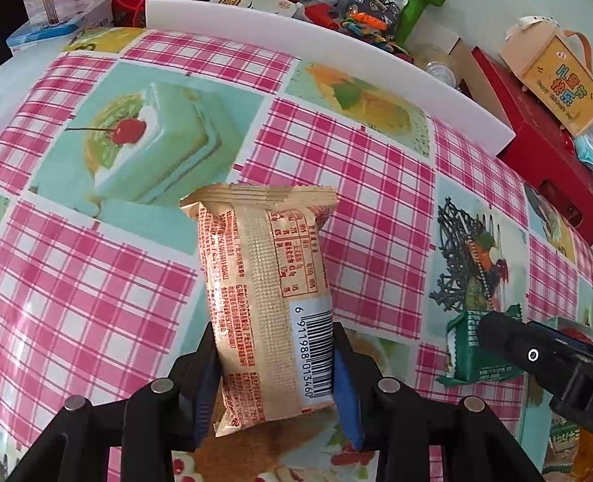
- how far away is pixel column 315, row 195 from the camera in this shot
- 11.6cm.
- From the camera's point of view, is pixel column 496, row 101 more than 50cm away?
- No.
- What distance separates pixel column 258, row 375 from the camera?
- 9.2cm.
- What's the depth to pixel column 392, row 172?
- 18.6cm.
